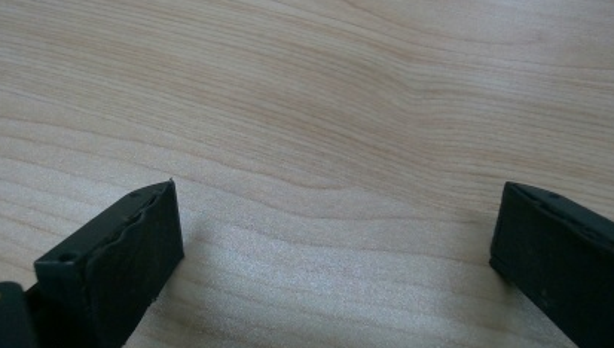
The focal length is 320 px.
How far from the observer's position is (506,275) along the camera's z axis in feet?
0.294

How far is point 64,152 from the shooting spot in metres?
0.112

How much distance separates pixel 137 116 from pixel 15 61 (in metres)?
0.063

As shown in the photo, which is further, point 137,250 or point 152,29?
point 152,29

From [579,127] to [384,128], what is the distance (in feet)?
0.233

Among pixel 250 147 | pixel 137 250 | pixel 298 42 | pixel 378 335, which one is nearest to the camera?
pixel 137 250

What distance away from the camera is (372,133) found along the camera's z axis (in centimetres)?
11.5

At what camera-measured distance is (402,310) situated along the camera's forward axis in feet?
0.293

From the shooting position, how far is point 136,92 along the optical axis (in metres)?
0.124

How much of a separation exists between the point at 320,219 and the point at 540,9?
14.1cm

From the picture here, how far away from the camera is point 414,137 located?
0.114m

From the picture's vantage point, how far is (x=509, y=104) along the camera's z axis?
0.120 m

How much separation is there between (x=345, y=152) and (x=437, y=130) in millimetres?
35

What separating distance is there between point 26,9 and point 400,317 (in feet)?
0.653

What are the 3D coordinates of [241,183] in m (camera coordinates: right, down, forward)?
(-0.021, 0.003, 0.106)

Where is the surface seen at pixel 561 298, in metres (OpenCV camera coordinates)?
(0.053, 0.026, 0.067)

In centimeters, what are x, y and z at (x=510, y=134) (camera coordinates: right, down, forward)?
(7.3, -1.4, 11.5)

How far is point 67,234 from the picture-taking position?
9.9 centimetres

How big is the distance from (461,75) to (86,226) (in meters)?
0.132

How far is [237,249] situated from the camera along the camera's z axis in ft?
0.316

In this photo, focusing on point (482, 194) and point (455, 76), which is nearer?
point (482, 194)

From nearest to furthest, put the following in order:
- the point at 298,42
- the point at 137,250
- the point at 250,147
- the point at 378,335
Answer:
1. the point at 137,250
2. the point at 378,335
3. the point at 250,147
4. the point at 298,42

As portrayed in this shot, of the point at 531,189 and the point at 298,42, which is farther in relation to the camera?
the point at 298,42
